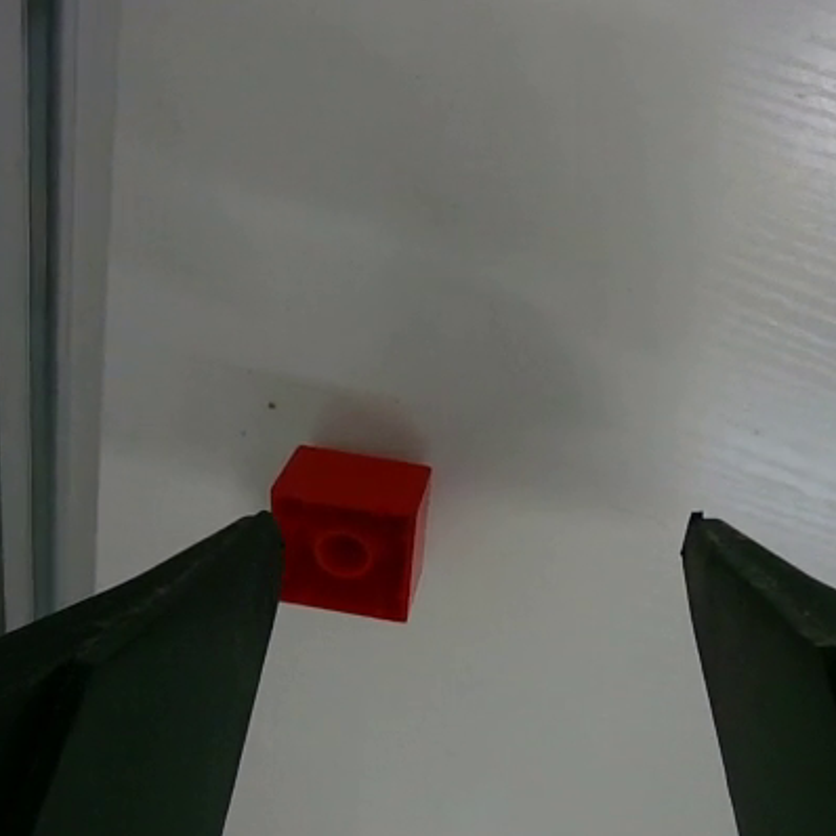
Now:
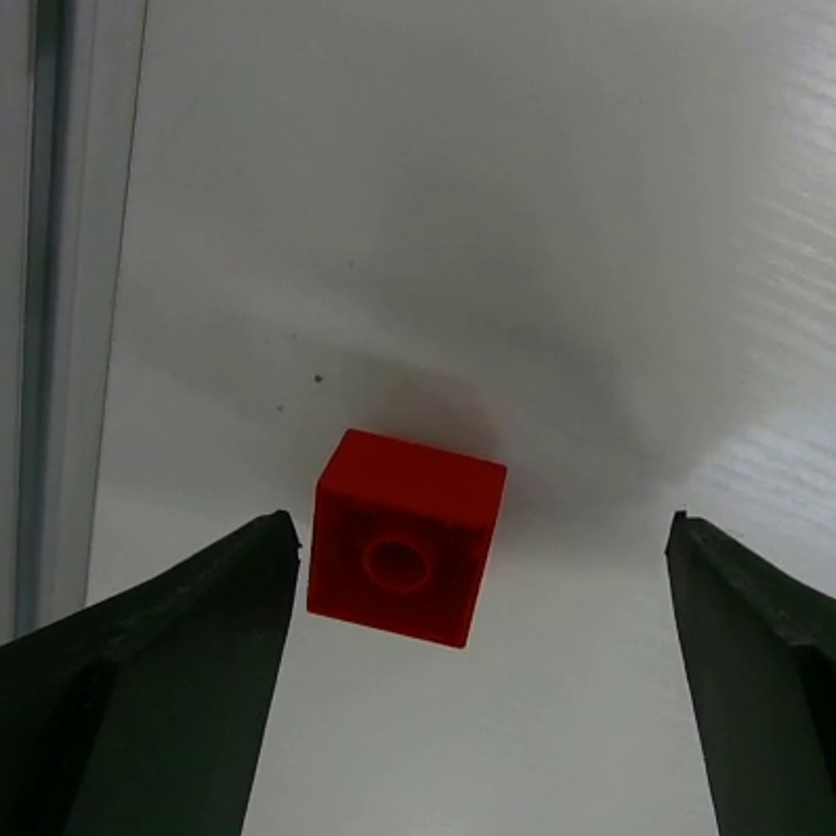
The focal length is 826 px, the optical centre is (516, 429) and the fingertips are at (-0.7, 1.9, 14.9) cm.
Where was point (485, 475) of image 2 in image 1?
[416, 476]
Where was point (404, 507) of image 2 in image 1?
[344, 504]
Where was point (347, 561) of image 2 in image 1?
[304, 554]
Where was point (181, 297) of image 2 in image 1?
[155, 346]
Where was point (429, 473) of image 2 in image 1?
[367, 477]
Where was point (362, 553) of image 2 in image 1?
[314, 546]
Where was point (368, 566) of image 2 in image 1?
[319, 556]
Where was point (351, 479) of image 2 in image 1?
[302, 486]
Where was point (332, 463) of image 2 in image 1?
[285, 473]
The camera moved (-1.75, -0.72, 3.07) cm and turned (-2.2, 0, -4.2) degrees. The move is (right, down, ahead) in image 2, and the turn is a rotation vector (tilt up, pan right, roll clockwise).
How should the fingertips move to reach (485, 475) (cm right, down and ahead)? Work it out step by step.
In image 1: (416, 476)
Lens distortion: small
Corrected for the turn = (416, 476) rotated by (2.2, 0, 4.2) degrees = (414, 437)
Disparity in x = 414 - 485 = -71 px
Pixels from centre = 414 - 516 = -102 px
Depth = (focal length × move right - pixels from centre × move ahead) / disparity = (826 × (-1.75) - (-102) × 3.07) / (-71) = (-1445.5 - (-313.14)) / (-71) = -1132.36 / (-71) = 15.9 cm
Right of the camera = (x - centre x) × depth / focal length = (485 - 516) × 15.9 / 826 = -0.6 cm
Down from the camera = (y - centre y) × depth / focal length = (475 - 429) × 15.9 / 826 = 0.9 cm
Offset = (right, down, depth) - fingertips = (-0.6, 0.9, 15.9) - (-0.7, 1.9, 14.9) = (0.1, -1.0, 1.0) cm
Between the fingers? maybe
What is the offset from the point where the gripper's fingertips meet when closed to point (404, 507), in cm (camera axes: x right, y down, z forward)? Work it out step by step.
In image 1: (344, 504)
Lens distortion: small
Corrected for the turn = (344, 504) rotated by (2.2, 0, 4.2) degrees = (341, 459)
Disparity in x = 341 - 404 = -63 px
Pixels from centre = 341 - 516 = -175 px
Depth = (focal length × move right - pixels from centre × move ahead) / disparity = (826 × (-1.75) - (-175) × 3.07) / (-63) = (-1445.5 - (-537.25)) / (-63) = -908.25 / (-63) = 14.4 cm
Right of the camera = (x - centre x) × depth / focal length = (404 - 516) × 14.4 / 826 = -2.0 cm
Down from the camera = (y - centre y) × depth / focal length = (507 - 429) × 14.4 / 826 = 1.4 cm
Offset = (right, down, depth) - fingertips = (-2.0, 1.4, 14.4) - (-0.7, 1.9, 14.9) = (-1.3, -0.5, -0.5) cm
Between the fingers? yes
